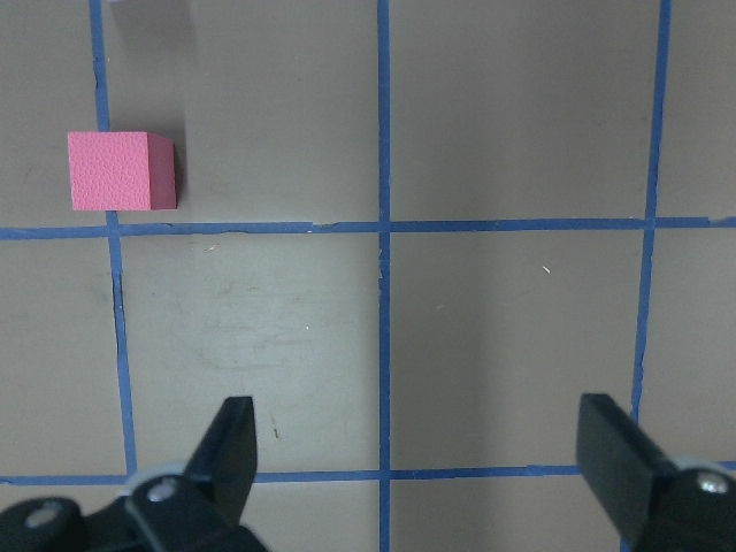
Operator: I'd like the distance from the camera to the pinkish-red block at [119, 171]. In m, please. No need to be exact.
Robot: approximately 0.41 m
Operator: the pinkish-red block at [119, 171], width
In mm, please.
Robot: approximately 80 mm
